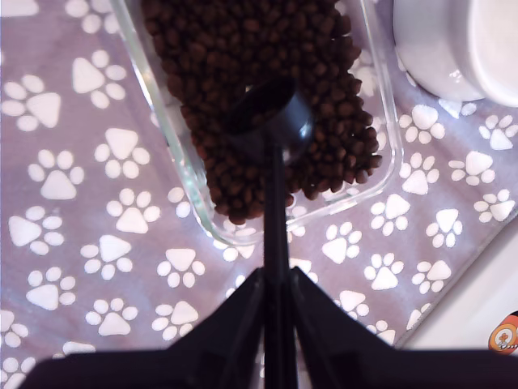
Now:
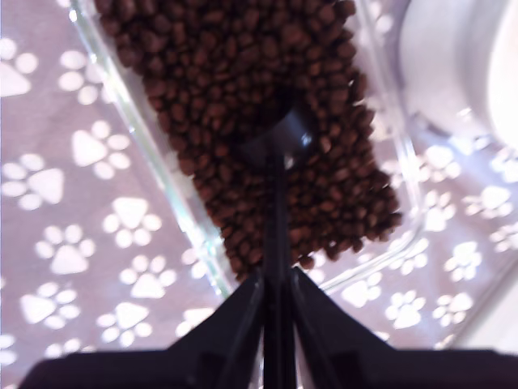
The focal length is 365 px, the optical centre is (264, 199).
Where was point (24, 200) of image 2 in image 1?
[22, 121]
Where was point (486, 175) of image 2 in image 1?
[470, 140]
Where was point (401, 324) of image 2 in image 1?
[378, 286]
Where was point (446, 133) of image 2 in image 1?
[434, 93]
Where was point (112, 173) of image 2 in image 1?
[108, 103]
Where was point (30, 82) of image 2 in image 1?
[38, 5]
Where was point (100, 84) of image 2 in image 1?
[104, 14]
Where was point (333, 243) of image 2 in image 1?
[312, 184]
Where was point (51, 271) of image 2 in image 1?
[40, 194]
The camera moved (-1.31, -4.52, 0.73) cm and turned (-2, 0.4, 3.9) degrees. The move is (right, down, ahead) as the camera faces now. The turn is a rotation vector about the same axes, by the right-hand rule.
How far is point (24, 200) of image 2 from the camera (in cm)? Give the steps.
In image 1: (22, 121)
Lens distortion: small
With the camera's turn undone = (22, 121) rotated by (2, -0.4, -3.9) degrees = (11, 124)
Shift in y = 124 − 200 = -76 px
Pixels from centre = 124 − 199 = -75 px
Depth = (focal length × move down − pixels from centre × move ahead) / shift = (365 × (-4.52) − (-75) × 0.73) / (-76) = (-1649.8 − (-54.75)) / (-76) = -1595.05 / (-76) = 21.0 cm
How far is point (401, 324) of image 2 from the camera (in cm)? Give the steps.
In image 1: (378, 286)
Lens distortion: small
With the camera's turn undone = (378, 286) rotated by (2, -0.4, -3.9) degrees = (380, 265)
Shift in y = 265 − 324 = -59 px
Pixels from centre = 265 − 199 = 66 px
Depth = (focal length × move down − pixels from centre × move ahead) / shift = (365 × (-4.52) − 66 × 0.73) / (-59) = (-1649.8 − 48.18) / (-59) = -1697.98 / (-59) = 28.8 cm
